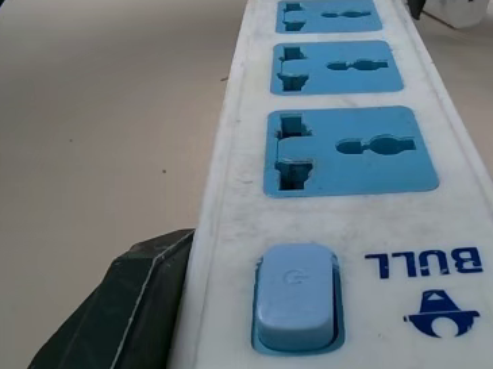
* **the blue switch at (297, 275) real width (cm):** 1.0
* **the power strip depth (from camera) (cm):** 6.7
